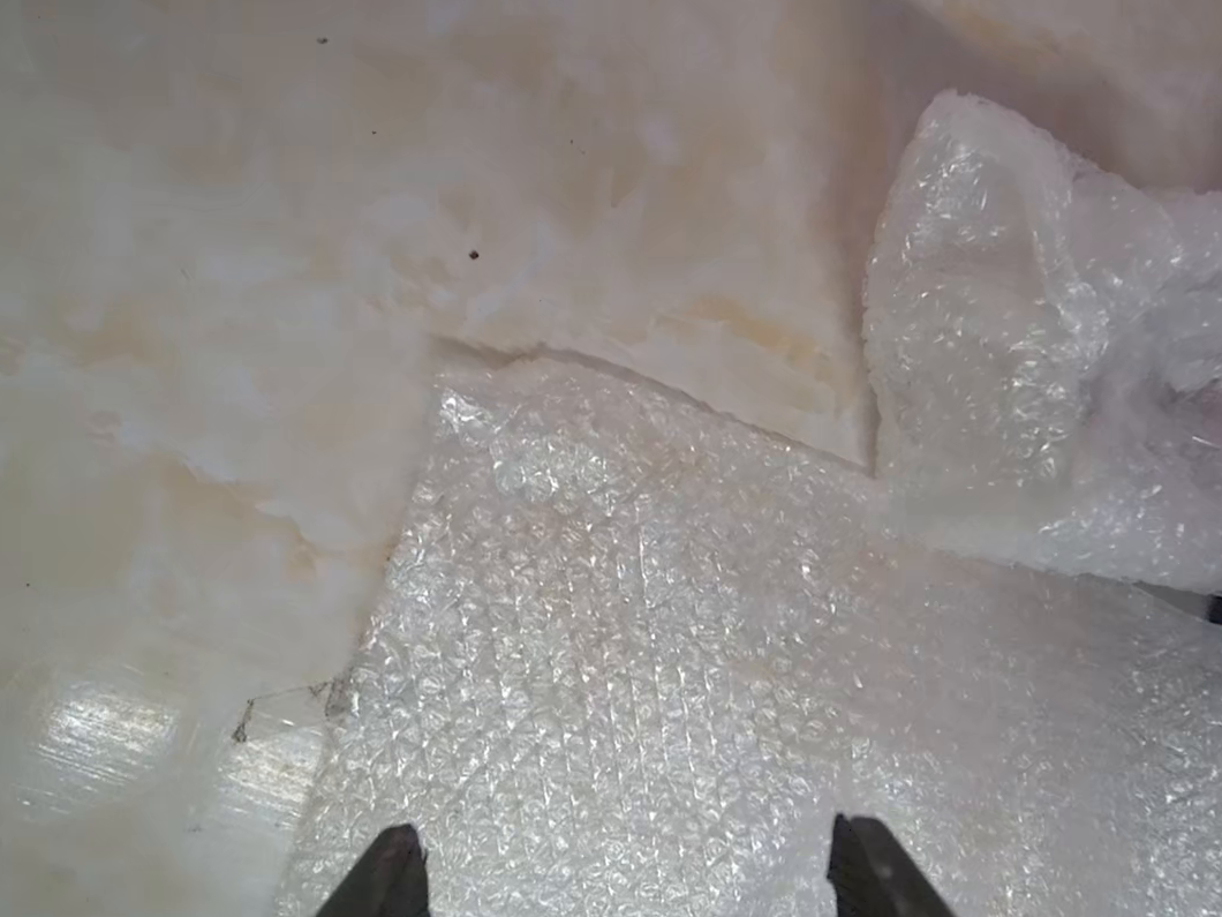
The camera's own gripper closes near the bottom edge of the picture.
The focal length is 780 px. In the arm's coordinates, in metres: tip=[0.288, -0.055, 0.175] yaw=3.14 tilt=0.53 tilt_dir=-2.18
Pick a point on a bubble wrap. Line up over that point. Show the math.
Bubble wrap: at (1107, 431)
Where the gripper would land: (455, 598)
Gap right in the picture ~ 0.173 m
Gap up in the picture ~ 0.049 m
Picture right, in the arm's axes = (cos(yaw), sin(yaw)) = (cos(3.14), sin(3.14)) = (-1.000, 0.002)
Picture up, in the arm's axes = (-sin(yaw), cos(yaw)) = (-0.002, -1.000)
Move = gap right * picture right + gap up * picture up = 0.173 * (-1.000, 0.002) + 0.049 * (-0.002, -1.000) = (-0.173, -0.049) m
New position = tip + move = (0.288, -0.055) + (-0.173, -0.049) = (0.115, -0.104) m
Distance to move = sqrt((-0.173)**2 + (-0.049)**2) = 0.180 m
Already lined up (within 0.02 m)? 0.180 >= 0.02, so no
